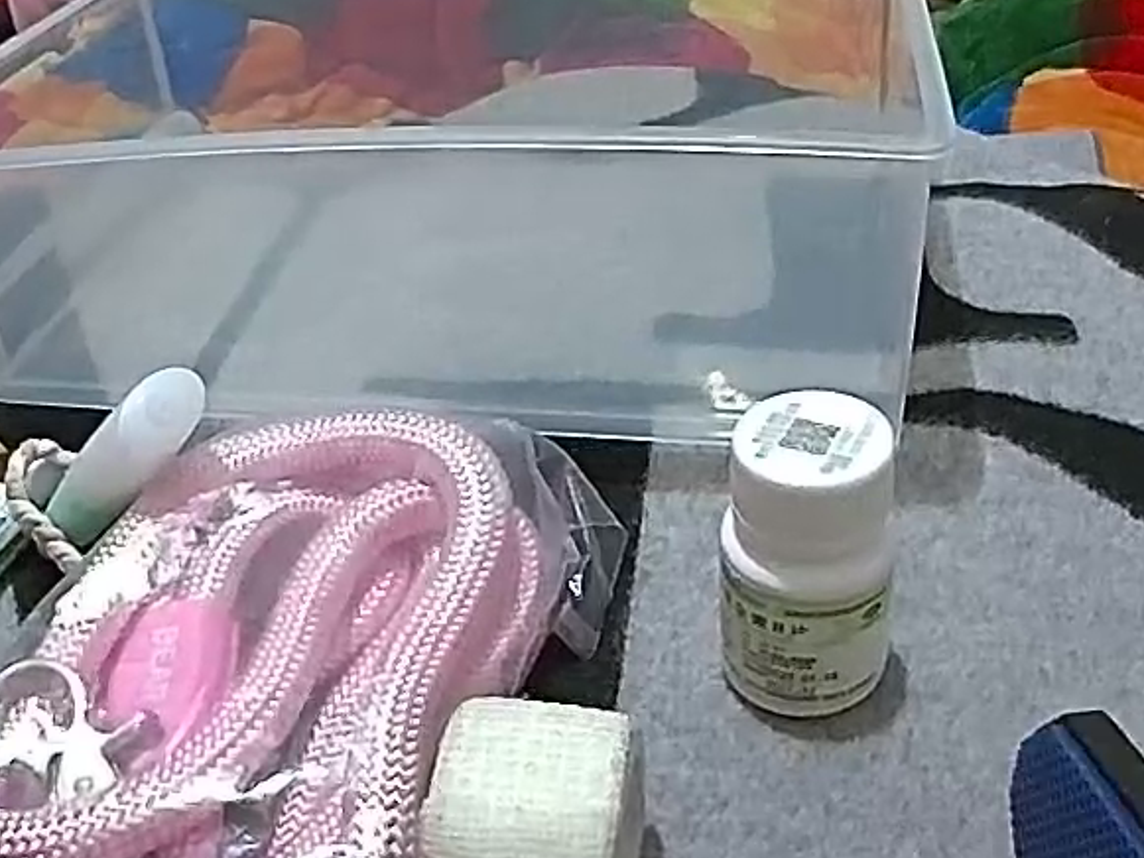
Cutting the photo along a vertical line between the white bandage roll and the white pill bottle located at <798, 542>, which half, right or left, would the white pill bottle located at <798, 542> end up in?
right
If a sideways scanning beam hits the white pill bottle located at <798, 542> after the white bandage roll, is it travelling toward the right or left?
right
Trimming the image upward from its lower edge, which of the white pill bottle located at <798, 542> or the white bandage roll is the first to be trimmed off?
the white bandage roll
